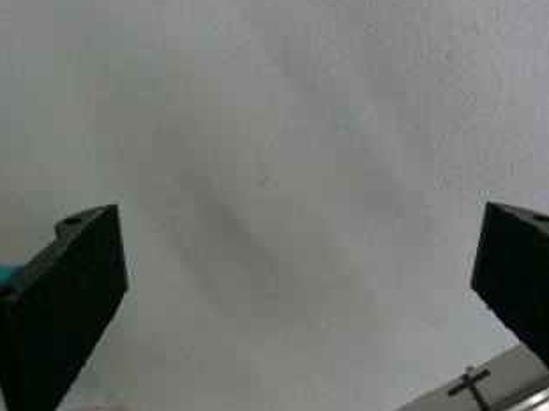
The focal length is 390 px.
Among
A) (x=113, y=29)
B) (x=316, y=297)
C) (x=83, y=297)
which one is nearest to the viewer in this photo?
(x=83, y=297)

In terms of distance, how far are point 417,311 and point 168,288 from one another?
0.095 m

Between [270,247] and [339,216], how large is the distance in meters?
0.028

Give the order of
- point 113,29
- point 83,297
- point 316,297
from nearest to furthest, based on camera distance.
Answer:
point 83,297 < point 113,29 < point 316,297

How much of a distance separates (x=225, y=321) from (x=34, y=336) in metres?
0.091

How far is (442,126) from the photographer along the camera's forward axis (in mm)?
134

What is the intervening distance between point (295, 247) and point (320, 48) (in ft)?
0.228

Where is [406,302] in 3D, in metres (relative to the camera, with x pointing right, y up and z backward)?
(0.050, -0.037, -0.147)

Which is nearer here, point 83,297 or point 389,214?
point 83,297

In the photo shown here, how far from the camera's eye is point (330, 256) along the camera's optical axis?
5.62 inches

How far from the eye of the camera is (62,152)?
0.431 ft

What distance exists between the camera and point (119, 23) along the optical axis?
124 mm

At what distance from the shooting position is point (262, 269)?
143 mm

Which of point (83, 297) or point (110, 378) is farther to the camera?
point (110, 378)

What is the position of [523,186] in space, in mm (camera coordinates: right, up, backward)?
(88, 7, -139)

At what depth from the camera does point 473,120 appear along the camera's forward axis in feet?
0.440

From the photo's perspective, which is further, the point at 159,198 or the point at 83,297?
the point at 159,198

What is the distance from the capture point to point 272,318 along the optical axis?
5.81 inches

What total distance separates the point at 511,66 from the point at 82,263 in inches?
5.63

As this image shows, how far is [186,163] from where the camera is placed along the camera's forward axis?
13.4cm

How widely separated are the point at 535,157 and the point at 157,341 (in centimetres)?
15.4

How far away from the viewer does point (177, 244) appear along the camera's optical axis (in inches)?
5.53

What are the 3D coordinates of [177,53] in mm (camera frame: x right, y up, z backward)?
(-33, 51, -127)
